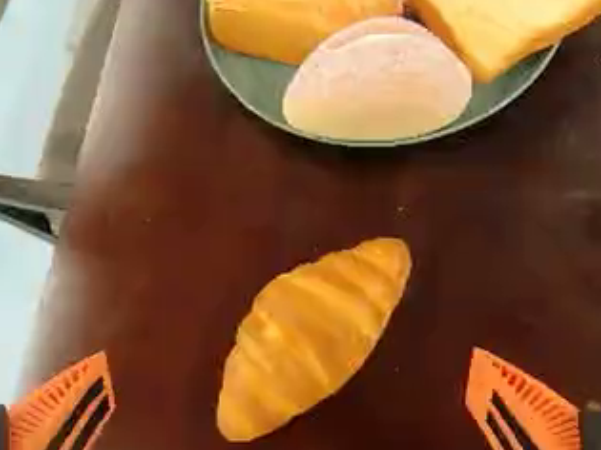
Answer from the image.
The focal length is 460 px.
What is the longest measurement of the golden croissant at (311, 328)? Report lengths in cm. around 14.0 centimetres
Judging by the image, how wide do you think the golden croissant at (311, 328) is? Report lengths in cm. around 6.5 centimetres
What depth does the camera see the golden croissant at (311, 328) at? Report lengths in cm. around 23.2 centimetres
